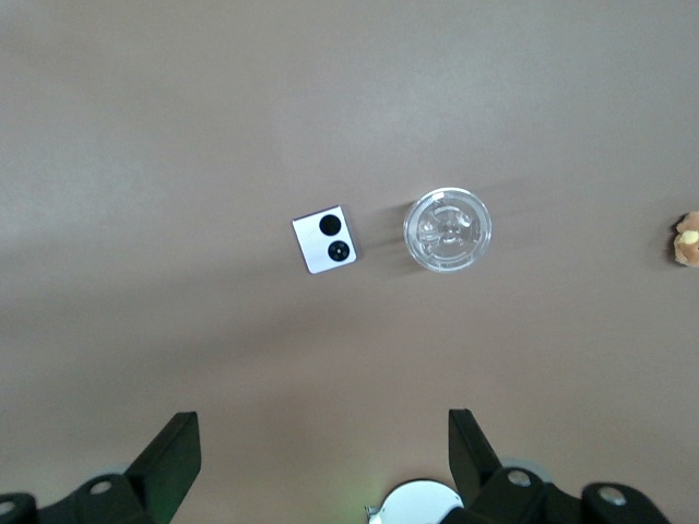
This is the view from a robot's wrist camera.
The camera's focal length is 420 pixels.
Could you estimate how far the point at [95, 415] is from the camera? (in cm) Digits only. 71.0
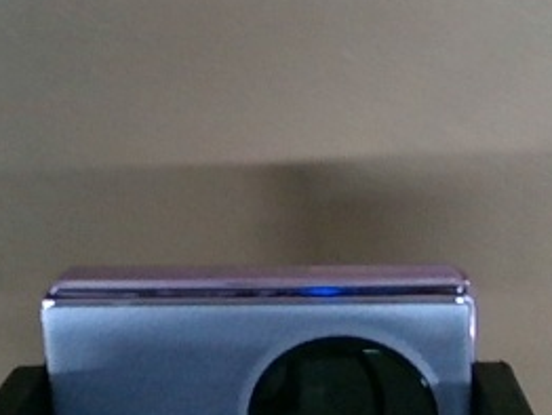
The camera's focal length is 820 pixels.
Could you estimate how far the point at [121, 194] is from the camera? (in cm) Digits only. 20.7
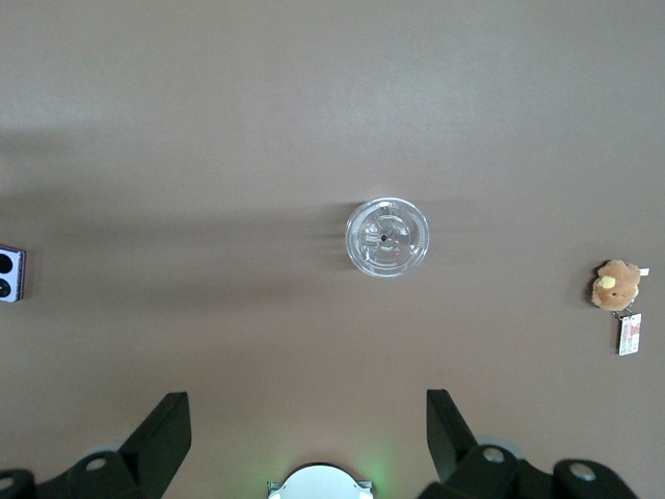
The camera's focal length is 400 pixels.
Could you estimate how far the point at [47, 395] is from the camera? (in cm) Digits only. 68.5
